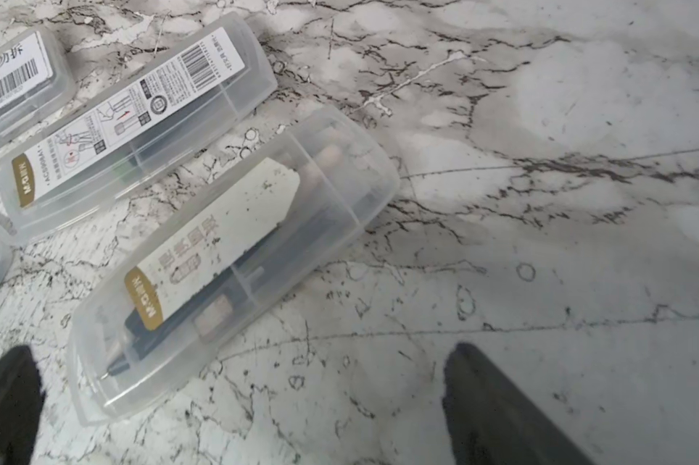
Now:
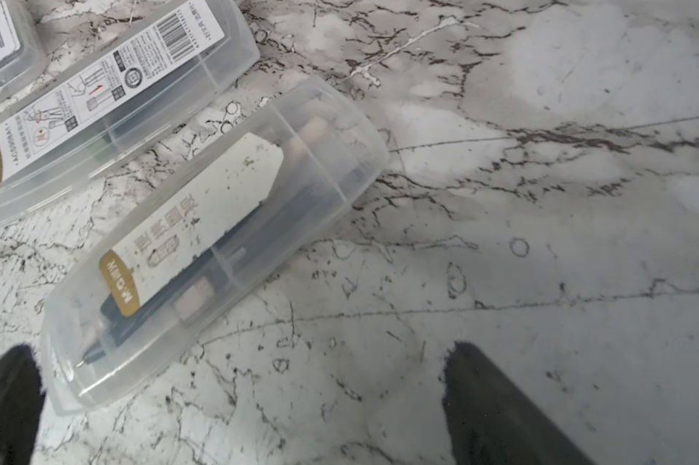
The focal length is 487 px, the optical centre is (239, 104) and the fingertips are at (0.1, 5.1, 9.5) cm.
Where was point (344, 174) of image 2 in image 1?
[357, 198]
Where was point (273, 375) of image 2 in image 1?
[289, 392]
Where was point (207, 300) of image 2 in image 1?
[226, 317]
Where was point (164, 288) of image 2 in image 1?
[185, 304]
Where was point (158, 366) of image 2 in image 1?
[178, 380]
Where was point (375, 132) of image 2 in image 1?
[387, 159]
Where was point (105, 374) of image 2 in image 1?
[128, 386]
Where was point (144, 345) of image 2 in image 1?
[165, 360]
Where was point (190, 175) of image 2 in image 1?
[211, 197]
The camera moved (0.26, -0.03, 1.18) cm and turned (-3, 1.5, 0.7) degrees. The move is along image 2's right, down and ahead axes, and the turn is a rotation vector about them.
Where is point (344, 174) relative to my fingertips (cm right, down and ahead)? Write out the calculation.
In image 1: (357, 198)
Lens distortion: small
Without the rotation = (357, 198) rotated by (3, -1.5, -0.7) degrees = (344, 170)
Disparity in y = 170 - 174 = -4 px, too small to triangulate
Depth ≈ 16.7 cm
Right of the camera ≈ 3.6 cm
Down from the camera ≈ 2.2 cm
From the fingertips = (right, down, depth) - fingertips = (3.6, 2.2, 16.7) - (0.1, 5.1, 9.5) = (3.5, -2.9, 7.2) cm
Between the fingers? no
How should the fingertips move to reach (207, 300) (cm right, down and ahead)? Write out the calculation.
In image 1: (226, 317)
Lens distortion: small, but non-square pixels can throw off triangulation
Depth ≈ 15.8 cm
Right of the camera ≈ -1.0 cm
Down from the camera ≈ 5.9 cm
From the fingertips = (right, down, depth) - fingertips = (-1.0, 5.9, 15.8) - (0.1, 5.1, 9.5) = (-1.1, 0.8, 6.3) cm
Between the fingers? no
